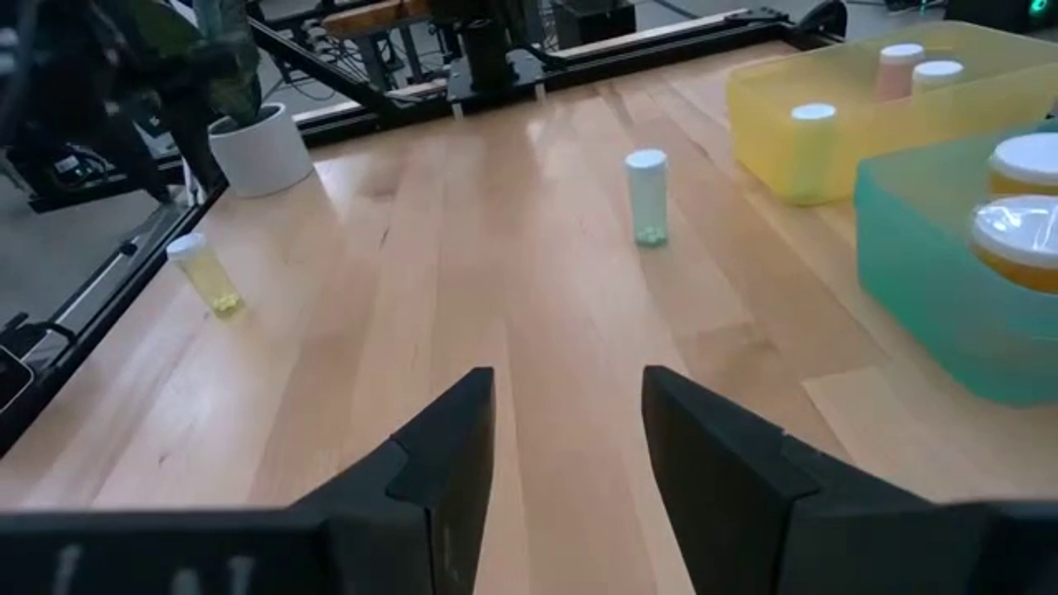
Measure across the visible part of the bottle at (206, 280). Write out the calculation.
True size ≈ 6.9 cm
Opposite edges: (180, 236), (227, 314)
Apparent size = √((227 − 180)² + (314 − 236)²) = 91 px
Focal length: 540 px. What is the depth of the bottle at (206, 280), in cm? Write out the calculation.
Depth = focal length × true size / apparent size = 540 × 6.9 / 91 = 40.9 cm
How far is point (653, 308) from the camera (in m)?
0.325
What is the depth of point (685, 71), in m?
0.651
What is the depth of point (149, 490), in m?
0.290
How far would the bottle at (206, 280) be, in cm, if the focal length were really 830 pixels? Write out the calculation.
Depth = focal length × true size / apparent size = 830 × 6.9 / 91 = 62.9 cm
